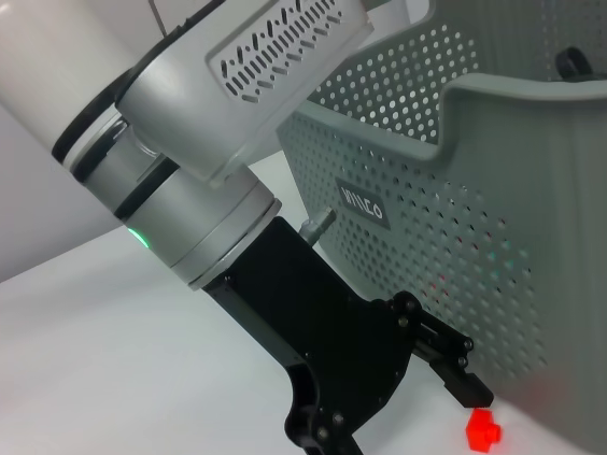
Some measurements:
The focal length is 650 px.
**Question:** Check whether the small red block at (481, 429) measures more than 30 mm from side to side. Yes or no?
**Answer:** no

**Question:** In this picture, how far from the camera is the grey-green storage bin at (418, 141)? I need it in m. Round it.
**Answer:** 0.28 m

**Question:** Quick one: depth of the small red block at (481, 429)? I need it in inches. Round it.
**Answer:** 13 in

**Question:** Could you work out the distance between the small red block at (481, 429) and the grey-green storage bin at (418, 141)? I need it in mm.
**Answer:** 149 mm

